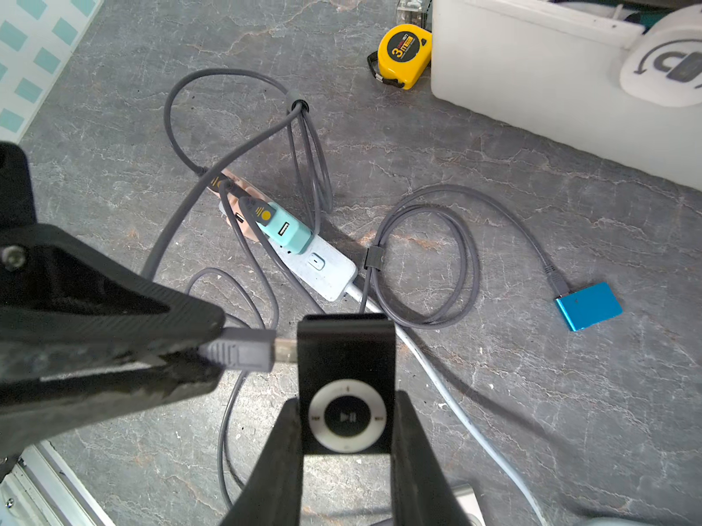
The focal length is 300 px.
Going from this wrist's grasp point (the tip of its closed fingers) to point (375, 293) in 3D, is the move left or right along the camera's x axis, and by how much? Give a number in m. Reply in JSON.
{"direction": "right", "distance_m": 0.028}

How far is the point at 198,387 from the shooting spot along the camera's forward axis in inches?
3.12

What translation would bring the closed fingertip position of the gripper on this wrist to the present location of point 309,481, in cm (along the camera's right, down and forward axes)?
(-3.8, 15.3, 19.9)

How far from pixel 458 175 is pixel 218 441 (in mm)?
367

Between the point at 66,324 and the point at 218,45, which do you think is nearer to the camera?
the point at 66,324

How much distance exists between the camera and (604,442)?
0.843ft

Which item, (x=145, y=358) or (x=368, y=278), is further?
(x=368, y=278)

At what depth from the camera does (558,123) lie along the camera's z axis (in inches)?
10.45

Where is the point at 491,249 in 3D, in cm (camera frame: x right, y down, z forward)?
(13.7, -1.3, 29.5)

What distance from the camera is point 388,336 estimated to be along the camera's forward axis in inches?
3.18

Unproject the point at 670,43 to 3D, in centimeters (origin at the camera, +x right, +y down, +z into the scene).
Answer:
(16.6, -10.7, 15.7)

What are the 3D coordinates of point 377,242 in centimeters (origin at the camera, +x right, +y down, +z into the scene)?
(2.6, -2.1, 30.7)

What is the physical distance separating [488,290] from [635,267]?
0.122 meters

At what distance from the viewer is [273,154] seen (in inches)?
14.09

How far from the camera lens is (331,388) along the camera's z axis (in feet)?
0.273

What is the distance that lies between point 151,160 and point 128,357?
420 millimetres

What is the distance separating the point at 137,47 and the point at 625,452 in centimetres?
73.9

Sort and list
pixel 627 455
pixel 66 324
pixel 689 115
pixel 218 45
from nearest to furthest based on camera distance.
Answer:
1. pixel 66 324
2. pixel 689 115
3. pixel 627 455
4. pixel 218 45

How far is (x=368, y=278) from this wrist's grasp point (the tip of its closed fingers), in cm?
20.4

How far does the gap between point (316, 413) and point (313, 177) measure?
0.292 meters

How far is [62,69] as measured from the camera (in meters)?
0.461

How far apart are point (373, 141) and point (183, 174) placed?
254 millimetres

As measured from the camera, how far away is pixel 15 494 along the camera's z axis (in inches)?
13.99

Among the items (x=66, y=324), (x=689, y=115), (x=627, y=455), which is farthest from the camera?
(x=627, y=455)

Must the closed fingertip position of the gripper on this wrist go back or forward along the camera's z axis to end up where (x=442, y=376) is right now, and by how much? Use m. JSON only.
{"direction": "forward", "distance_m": 0.189}

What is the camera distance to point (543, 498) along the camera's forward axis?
0.850ft

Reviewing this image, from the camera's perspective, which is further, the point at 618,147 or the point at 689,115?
the point at 618,147
